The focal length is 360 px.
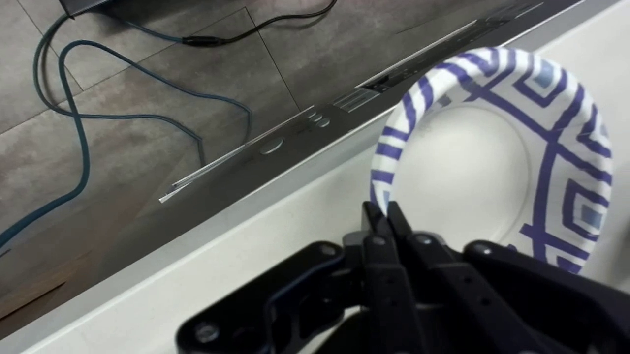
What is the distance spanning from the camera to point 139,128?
0.930 metres

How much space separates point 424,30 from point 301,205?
3.340ft

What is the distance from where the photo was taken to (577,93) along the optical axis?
169 millimetres

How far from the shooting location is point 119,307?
181 millimetres

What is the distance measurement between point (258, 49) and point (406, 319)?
0.970m

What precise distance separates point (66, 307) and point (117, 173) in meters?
0.859

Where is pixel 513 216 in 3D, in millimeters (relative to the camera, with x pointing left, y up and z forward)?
(-121, -22, 223)

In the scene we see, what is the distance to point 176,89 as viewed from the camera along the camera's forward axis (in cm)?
93.2

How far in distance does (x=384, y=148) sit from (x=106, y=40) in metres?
0.941

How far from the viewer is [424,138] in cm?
19.8

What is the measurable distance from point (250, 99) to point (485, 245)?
0.927m

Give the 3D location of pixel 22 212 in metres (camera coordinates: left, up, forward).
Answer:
(0.739, -0.081, 0.906)

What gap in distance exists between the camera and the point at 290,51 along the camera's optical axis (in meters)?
0.978

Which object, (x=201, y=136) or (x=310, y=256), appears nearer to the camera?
(x=310, y=256)

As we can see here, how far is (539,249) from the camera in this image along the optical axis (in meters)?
0.215

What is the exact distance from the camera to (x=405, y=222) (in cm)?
14.3

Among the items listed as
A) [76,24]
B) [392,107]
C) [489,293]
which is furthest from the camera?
[76,24]

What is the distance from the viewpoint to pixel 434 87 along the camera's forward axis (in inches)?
6.21

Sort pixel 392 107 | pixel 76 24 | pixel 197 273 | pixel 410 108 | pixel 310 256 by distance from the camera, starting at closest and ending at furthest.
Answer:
pixel 310 256, pixel 410 108, pixel 197 273, pixel 392 107, pixel 76 24

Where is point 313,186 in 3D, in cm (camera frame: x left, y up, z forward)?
(0.2, -0.3, 19.0)

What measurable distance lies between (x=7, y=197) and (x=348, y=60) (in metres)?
0.941

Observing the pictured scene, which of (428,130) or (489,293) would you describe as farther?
(428,130)

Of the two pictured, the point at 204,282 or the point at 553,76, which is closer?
the point at 553,76
